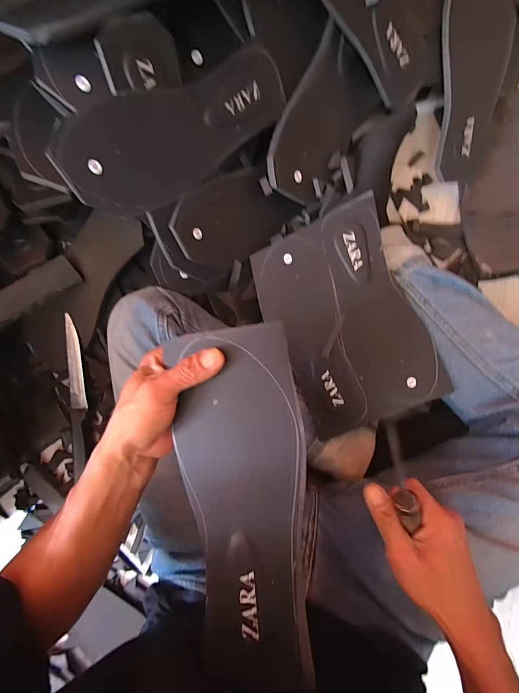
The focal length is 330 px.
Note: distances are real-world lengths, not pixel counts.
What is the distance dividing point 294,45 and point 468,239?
33.3 centimetres

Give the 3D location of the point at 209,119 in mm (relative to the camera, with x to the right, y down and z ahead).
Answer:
(-54, -244, 351)

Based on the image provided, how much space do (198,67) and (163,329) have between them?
29.7 cm

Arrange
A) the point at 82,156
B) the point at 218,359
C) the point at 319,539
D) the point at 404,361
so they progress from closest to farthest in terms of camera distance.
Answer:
the point at 218,359 < the point at 82,156 < the point at 319,539 < the point at 404,361

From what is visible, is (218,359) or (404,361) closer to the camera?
(218,359)

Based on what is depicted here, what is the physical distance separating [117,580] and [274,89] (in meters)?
0.708

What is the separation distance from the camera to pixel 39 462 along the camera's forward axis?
518 mm

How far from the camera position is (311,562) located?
340 millimetres

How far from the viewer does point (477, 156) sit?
1.502 feet

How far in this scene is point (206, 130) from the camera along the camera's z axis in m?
0.354

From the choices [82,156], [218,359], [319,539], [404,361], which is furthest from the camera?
[404,361]

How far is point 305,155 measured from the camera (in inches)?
16.06

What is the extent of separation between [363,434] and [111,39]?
1.637 feet

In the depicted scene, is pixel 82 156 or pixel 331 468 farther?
pixel 331 468

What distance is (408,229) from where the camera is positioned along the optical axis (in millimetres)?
475

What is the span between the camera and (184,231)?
37.9cm

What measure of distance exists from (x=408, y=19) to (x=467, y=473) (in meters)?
0.525

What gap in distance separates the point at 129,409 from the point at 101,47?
1.057 feet

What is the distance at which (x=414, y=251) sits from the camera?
426mm

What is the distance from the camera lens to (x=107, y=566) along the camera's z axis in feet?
0.962

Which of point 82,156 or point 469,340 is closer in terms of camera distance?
point 82,156

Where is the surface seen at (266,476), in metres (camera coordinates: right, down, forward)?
(0.006, 0.101, 0.254)

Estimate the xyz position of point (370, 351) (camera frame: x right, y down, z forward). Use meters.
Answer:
(0.140, 0.006, 0.414)
